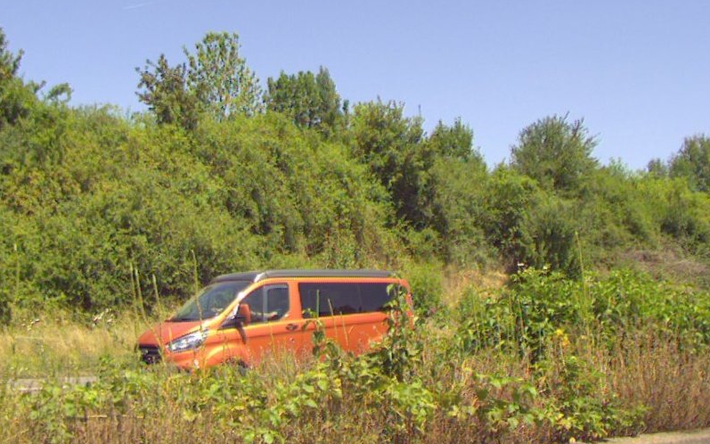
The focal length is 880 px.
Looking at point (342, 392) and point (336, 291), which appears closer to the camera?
point (342, 392)

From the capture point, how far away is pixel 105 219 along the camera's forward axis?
2539 centimetres

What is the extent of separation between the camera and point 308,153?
34627mm

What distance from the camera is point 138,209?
26.0m

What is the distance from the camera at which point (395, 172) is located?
1451 inches

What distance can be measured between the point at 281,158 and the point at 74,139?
838 centimetres

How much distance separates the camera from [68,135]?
92.4 feet

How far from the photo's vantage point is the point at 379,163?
37.8 m

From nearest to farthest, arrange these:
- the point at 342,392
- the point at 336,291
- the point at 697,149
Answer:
the point at 342,392 → the point at 336,291 → the point at 697,149

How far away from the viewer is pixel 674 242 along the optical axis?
47.1 m

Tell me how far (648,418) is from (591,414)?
0.53 m

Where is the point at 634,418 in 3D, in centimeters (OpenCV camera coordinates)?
(128, 89, 429)

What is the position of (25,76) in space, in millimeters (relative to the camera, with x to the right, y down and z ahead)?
(-11673, -4986, 30009)

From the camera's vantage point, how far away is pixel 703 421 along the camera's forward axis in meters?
4.38

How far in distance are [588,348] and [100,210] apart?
905 inches

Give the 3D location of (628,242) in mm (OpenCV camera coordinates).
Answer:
(13069, 1016, 45422)

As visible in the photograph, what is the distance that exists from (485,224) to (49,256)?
2248cm

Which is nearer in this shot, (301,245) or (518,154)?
(301,245)

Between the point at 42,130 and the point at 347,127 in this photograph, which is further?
the point at 347,127

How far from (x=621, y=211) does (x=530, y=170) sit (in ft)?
27.9

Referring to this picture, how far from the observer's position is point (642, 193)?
48700 mm

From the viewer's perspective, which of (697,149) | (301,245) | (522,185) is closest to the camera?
(301,245)

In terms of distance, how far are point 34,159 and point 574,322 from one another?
79.5 ft
